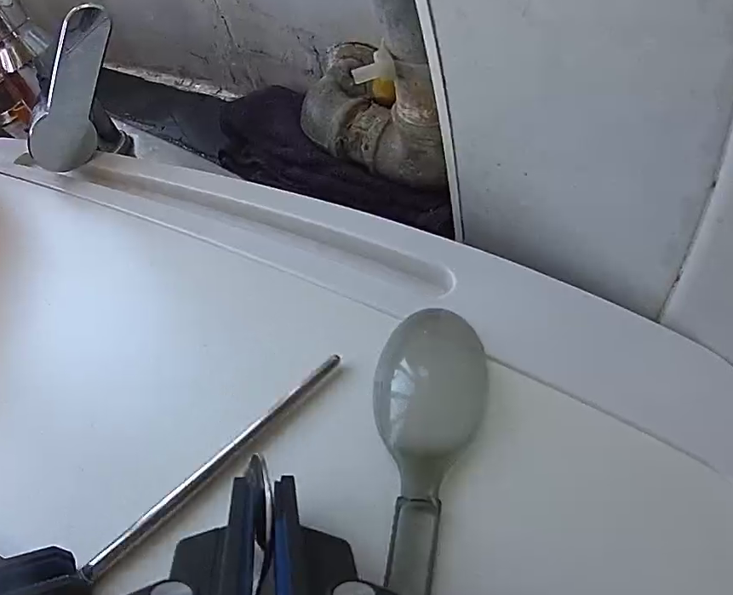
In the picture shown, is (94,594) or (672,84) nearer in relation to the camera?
(672,84)

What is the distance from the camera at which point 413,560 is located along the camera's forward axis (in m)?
0.114

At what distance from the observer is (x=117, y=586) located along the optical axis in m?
0.120

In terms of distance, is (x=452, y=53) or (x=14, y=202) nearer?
(x=452, y=53)

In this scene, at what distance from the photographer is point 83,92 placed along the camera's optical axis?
0.243m

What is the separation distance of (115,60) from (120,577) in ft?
1.730

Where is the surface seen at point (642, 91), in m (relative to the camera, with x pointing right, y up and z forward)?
(0.067, 0.050, 0.105)

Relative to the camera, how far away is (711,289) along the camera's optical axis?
12.6 cm

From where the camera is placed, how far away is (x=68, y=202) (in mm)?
251

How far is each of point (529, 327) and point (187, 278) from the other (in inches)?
4.91

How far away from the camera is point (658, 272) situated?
0.140 m

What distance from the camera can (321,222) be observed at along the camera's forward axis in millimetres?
195

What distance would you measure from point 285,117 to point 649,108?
0.216 m

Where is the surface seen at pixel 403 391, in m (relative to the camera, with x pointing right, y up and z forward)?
(0.011, -0.026, 0.143)

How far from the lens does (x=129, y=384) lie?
0.165m

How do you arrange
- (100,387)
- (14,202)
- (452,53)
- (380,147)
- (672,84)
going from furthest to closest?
(14,202)
(380,147)
(100,387)
(452,53)
(672,84)

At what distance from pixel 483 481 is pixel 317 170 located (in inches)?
7.05

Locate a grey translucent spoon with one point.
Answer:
[426, 391]
